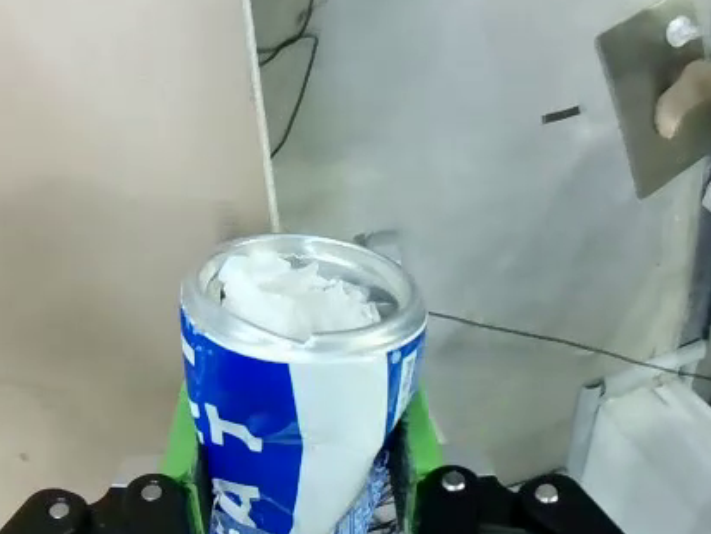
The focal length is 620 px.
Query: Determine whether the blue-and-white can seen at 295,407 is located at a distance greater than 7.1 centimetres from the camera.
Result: yes
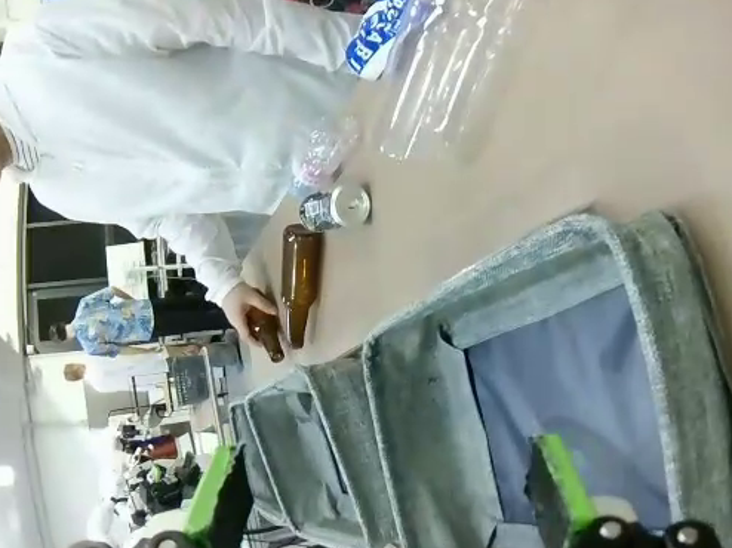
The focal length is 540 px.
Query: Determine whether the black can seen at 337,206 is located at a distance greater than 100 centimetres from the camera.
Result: no
